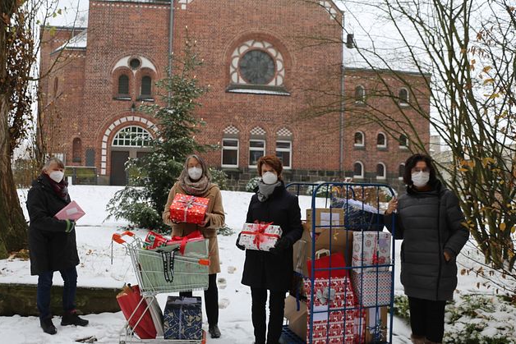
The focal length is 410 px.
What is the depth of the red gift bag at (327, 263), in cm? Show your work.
Endpoints: (307, 267), (346, 264)
Real size ≈ 37.9 cm
Size in pixels = √((346 - 307)² + (267 - 264)²) = 39 px
Depth = focal length · real size / size in pixels = 410 · 37.9 / 39 = 398.4 cm
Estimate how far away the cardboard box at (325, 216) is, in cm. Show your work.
Endpoints: (306, 217), (344, 217)
Real size ≈ 37.2 cm
Size in pixels = 344 - 306 = 38 px
Depth = focal length · real size / size in pixels = 410 · 37.2 / 38 = 401.4 cm
